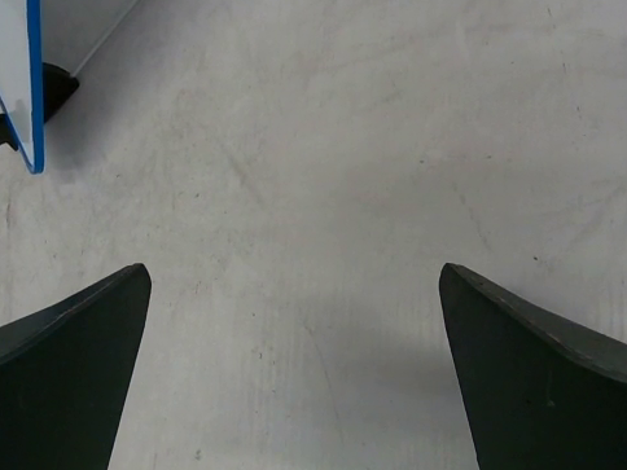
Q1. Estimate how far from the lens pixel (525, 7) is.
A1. About 23.9 centimeters

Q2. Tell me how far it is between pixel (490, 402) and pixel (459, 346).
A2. About 2.5 centimeters

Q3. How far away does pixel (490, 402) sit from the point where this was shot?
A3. About 11.7 centimeters

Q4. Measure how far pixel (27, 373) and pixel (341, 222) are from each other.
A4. About 18.2 centimeters

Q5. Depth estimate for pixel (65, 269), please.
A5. About 32.2 centimeters

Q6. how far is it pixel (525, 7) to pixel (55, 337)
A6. About 24.4 centimeters

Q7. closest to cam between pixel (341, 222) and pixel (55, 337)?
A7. Pixel (55, 337)

